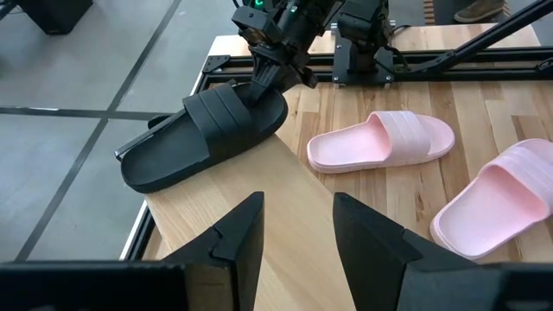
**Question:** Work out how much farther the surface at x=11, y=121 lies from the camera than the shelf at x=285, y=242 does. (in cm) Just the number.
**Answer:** 191.9

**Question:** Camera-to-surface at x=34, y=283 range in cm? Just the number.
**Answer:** 3.3

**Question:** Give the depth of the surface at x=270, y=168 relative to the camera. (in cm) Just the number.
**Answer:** 36.6

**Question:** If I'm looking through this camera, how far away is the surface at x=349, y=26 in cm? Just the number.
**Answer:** 48.7

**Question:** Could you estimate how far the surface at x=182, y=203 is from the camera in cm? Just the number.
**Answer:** 36.0

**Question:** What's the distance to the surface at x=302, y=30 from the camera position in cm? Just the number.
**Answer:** 34.5

